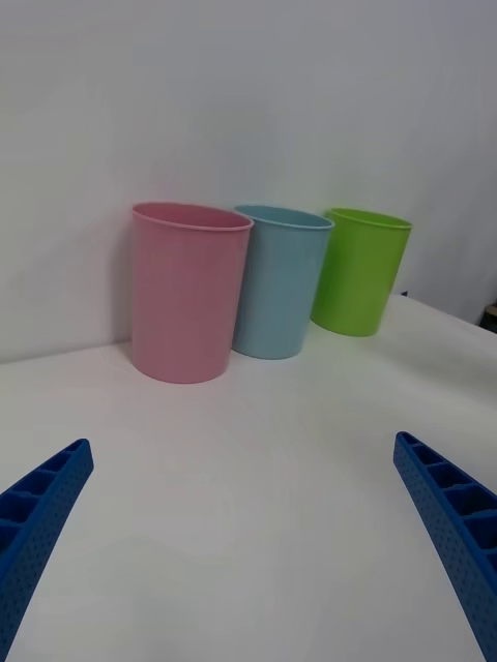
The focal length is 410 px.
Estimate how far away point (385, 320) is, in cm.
85.6
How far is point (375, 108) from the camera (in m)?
0.729
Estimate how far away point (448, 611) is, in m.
0.321
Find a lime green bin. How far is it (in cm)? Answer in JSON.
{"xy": [361, 263], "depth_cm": 69.9}
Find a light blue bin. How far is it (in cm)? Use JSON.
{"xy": [284, 263], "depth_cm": 57.2}
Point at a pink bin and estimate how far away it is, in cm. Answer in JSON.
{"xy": [186, 276], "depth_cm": 47.8}
